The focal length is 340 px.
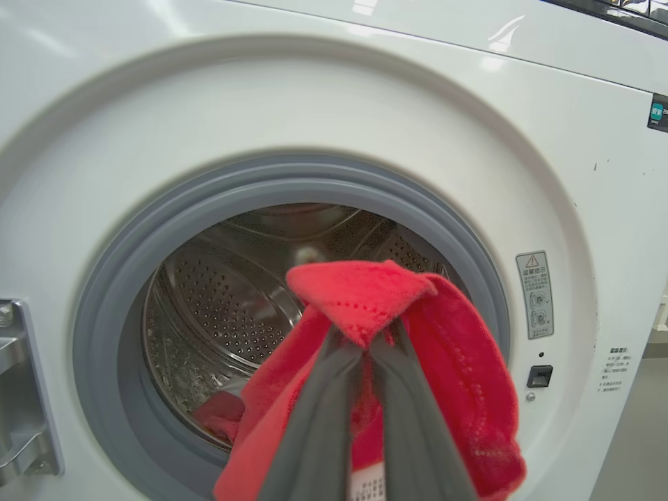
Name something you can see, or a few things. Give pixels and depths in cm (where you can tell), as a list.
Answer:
- ring (113, 277)
- drum (223, 299): 53.3 cm

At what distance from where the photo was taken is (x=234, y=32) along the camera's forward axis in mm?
180

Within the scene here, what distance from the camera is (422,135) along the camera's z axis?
21.2 centimetres

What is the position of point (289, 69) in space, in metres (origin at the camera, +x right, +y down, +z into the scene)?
(-0.025, -0.103, 0.194)

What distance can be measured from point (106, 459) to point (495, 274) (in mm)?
312

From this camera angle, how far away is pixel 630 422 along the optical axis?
2.653 feet

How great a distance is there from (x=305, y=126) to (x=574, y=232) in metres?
0.205

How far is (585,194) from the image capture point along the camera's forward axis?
22.0 cm

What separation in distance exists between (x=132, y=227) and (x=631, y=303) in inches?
14.41

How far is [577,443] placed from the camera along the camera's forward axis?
284 millimetres

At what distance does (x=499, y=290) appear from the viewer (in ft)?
0.818

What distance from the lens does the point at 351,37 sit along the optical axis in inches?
7.24

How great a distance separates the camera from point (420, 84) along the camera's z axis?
0.662 feet

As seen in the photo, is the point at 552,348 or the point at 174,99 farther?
the point at 552,348

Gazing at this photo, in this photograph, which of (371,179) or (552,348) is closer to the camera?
(371,179)

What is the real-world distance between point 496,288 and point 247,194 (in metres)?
0.190

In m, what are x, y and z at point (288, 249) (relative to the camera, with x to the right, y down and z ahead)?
(-0.069, -0.001, 0.530)
